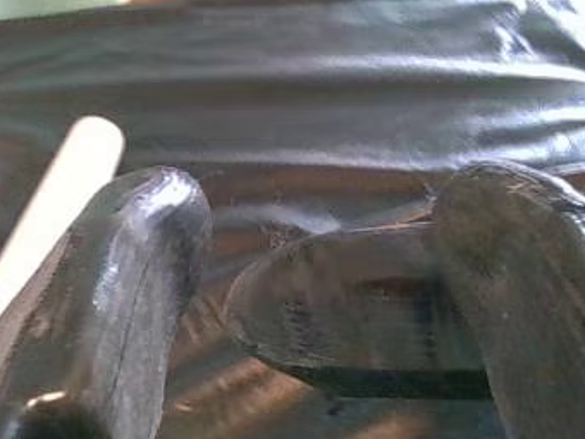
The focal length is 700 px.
- pixel (152, 291) observed depth (centimeters): 7.7
- pixel (332, 128) observed depth (centimeters): 34.0
- pixel (310, 293) observed depth (centimeters): 12.7
